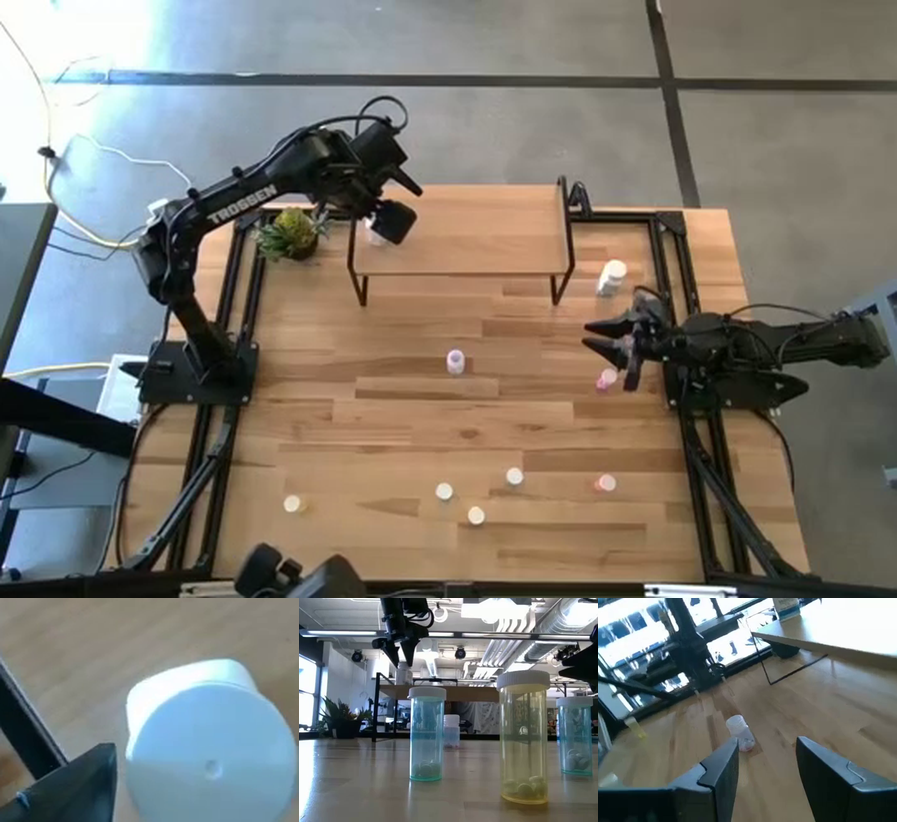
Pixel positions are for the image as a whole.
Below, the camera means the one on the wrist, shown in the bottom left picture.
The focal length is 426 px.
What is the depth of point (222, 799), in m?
0.096
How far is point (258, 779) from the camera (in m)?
0.096
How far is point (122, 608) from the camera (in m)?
0.178
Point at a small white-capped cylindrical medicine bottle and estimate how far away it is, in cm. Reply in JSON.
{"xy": [210, 757], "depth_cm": 9.5}
